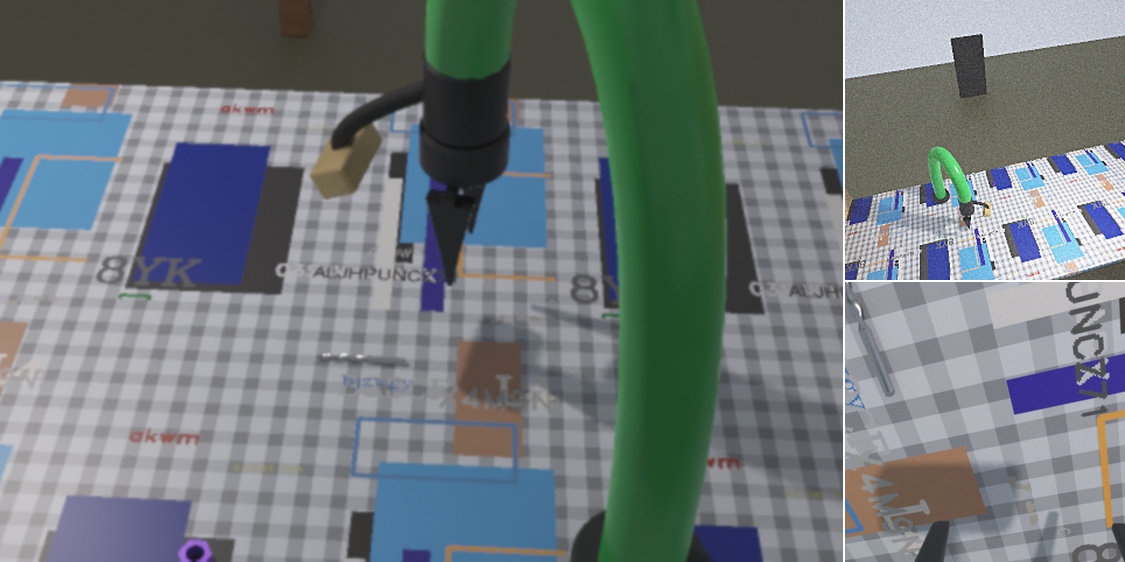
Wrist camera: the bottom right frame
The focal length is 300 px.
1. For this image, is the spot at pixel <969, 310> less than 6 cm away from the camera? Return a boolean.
false
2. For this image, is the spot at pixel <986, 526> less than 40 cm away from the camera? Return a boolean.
true
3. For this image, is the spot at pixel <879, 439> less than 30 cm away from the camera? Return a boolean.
true
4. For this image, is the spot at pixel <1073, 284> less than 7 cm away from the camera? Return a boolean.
false
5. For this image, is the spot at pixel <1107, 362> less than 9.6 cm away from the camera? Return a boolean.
false
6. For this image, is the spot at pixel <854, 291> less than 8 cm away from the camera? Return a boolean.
false
